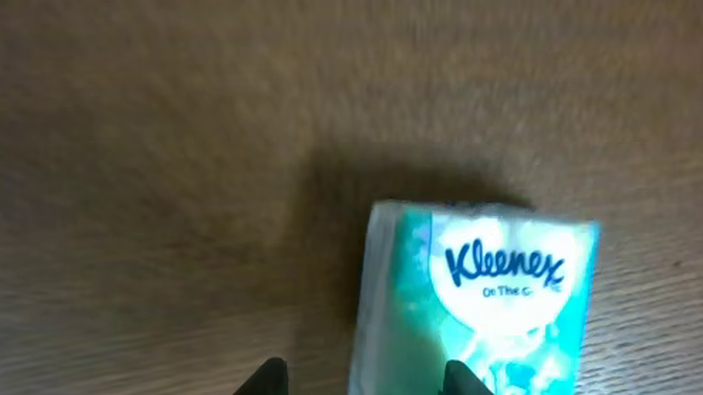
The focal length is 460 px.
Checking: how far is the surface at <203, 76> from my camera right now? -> 11.2 cm
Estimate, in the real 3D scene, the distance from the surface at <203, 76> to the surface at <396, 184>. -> 5.5 cm
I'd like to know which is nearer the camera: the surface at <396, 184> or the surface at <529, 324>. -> the surface at <529, 324>
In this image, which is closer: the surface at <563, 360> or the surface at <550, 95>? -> the surface at <563, 360>
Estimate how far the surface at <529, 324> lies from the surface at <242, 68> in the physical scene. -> 8.9 cm
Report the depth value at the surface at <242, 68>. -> 11.4 cm
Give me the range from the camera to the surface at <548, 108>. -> 13.4 cm
